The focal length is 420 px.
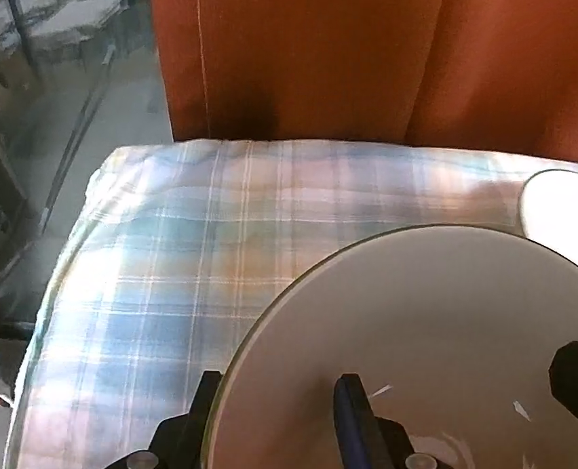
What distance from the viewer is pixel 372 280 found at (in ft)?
0.362

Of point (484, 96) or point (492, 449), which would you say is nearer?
point (492, 449)

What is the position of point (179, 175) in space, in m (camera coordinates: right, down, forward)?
(-0.080, -0.044, 0.298)

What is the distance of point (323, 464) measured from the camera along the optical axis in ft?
0.362

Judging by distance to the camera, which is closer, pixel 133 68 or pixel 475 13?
pixel 475 13

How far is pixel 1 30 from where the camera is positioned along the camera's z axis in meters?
1.417

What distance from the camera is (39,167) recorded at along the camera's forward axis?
1319mm

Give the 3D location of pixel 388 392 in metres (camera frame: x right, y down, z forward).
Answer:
(0.032, 0.049, 0.122)

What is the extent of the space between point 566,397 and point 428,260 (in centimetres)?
5.9

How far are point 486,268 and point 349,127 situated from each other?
0.763ft

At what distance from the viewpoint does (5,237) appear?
115.0 cm

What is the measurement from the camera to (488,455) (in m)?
0.119

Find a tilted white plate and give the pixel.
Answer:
(436, 345)

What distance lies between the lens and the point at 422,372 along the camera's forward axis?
12.1 centimetres

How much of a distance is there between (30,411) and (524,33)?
407mm

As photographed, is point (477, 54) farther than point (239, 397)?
Yes

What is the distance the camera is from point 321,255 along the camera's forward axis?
10.25 inches

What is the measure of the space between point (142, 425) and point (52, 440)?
0.054 metres
